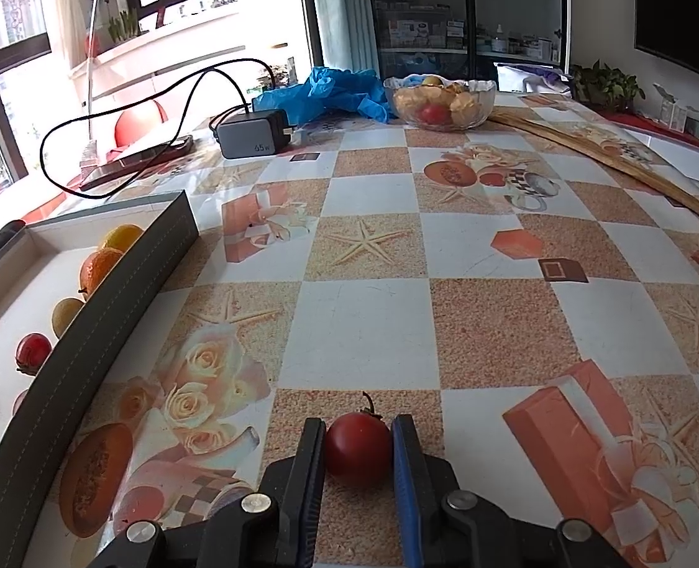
The point at <222, 398> appears at a camera distance of 6 in.
The point at <303, 79> is at a depth of 51 in.
Of the point at <238, 309> and the point at <462, 379>, the one sitting further away is the point at <238, 309>.
In camera coordinates, the point at <121, 418> has a depth of 5 in.
The z-distance from the camera to the point at <666, 279> is 7 in.
The distance between the lens and the point at <145, 172> is 16 in.
